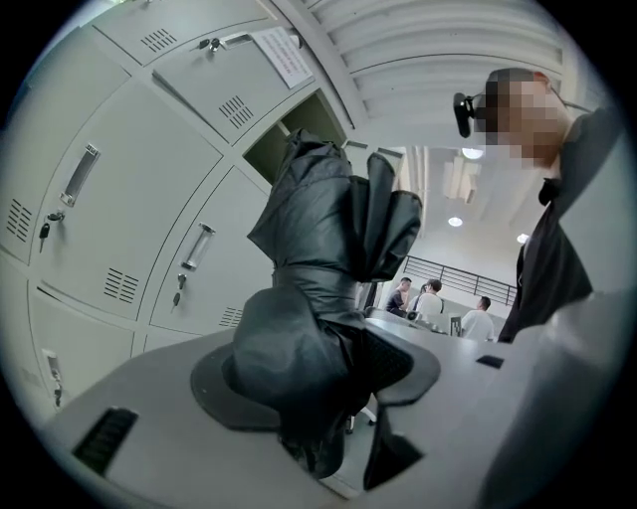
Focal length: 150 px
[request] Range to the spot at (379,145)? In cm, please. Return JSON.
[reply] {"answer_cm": 122.9}
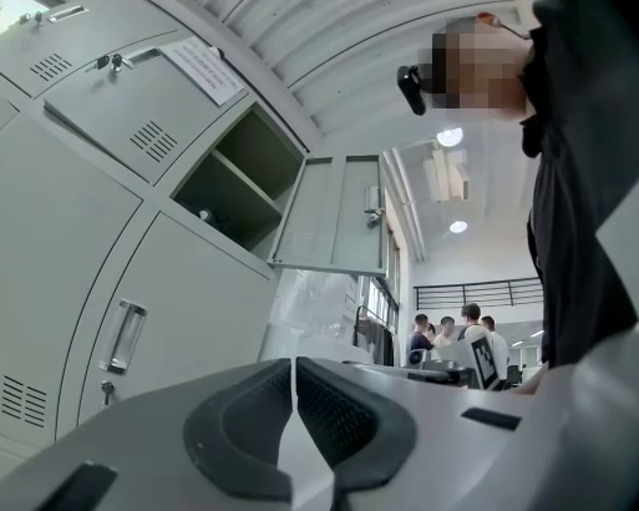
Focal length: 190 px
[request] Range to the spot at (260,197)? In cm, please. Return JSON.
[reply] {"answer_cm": 50.5}
